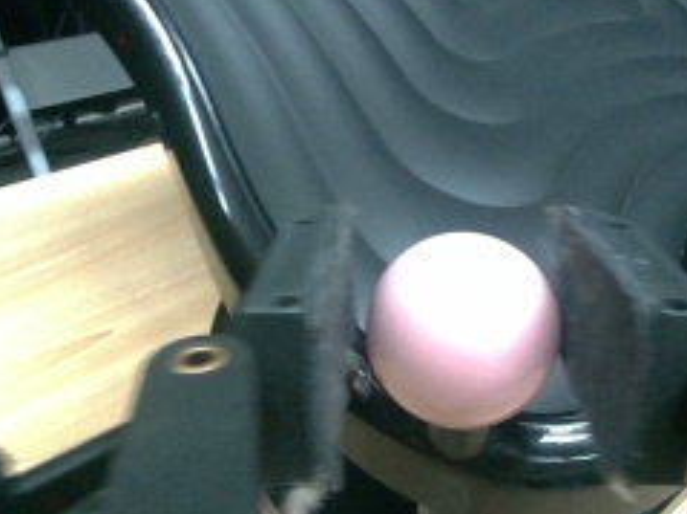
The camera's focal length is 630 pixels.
Measure the width of the pink ball from the image. In centimetres, please. Format: JSON
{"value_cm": 2.7}

What's the depth to the pink ball? In centimetres, please. Format: JSON
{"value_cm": 8.2}

